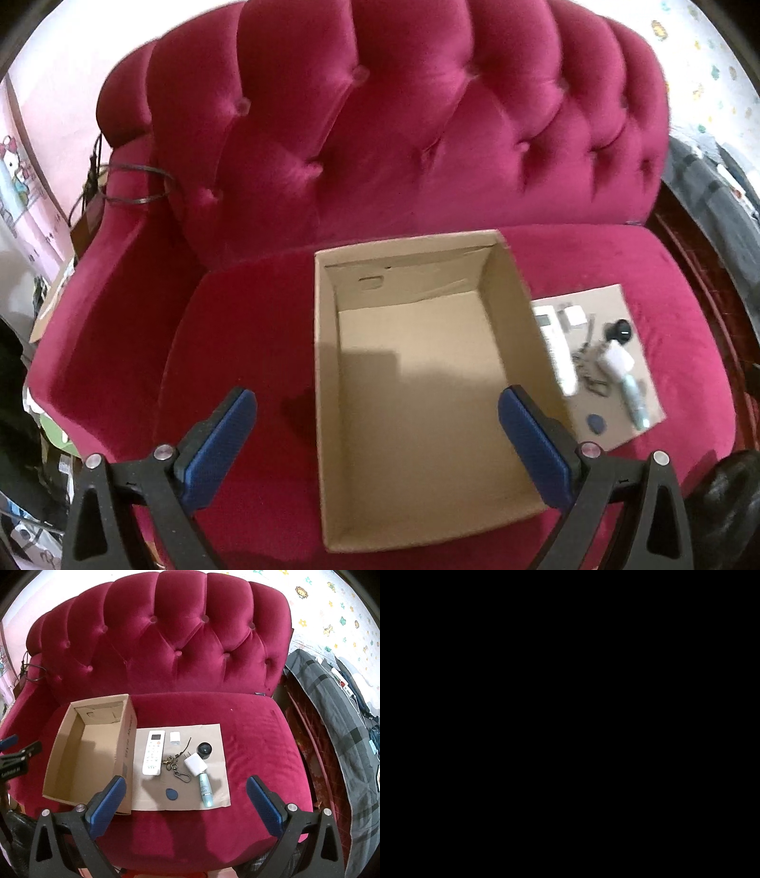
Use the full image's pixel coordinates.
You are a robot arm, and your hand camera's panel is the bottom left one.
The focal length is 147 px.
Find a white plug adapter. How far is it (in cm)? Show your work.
Location: (196, 764)
Edge pixels: (189, 756), (202, 772)
Apparent size = sqrt((202 - 189)^2 + (772 - 756)^2) = 21 px
Actual size: about 5.2 cm
Depth = focal length * actual size / apparent size = 147 * 5.2 / 21 = 36.4 cm
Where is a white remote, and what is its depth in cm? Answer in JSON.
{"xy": [153, 752], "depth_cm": 37.8}
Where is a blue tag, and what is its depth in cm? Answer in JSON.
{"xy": [171, 794], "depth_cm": 33.7}
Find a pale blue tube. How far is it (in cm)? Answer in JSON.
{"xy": [206, 790], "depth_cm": 33.2}
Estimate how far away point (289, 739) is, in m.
0.44
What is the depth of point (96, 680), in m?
0.48
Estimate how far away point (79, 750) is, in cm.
38.6
